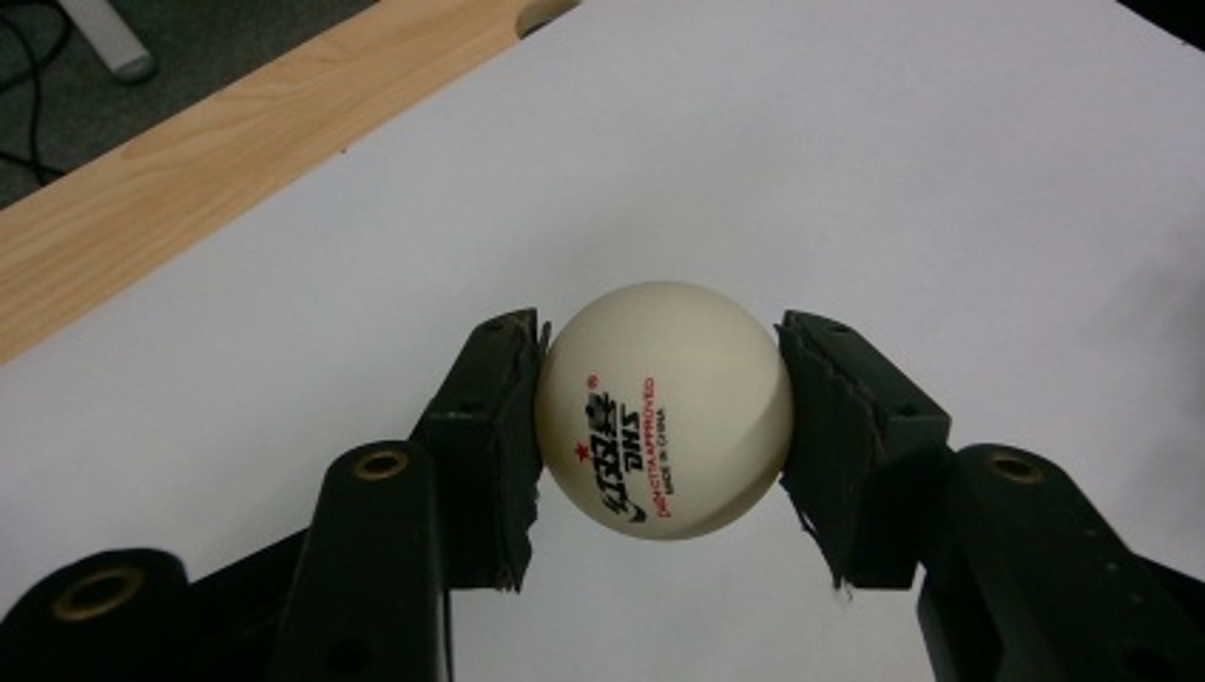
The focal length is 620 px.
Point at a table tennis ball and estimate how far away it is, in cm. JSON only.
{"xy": [663, 393], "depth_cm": 8.3}
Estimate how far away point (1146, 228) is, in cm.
30.3
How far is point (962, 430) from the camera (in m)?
0.261
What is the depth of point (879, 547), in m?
0.077
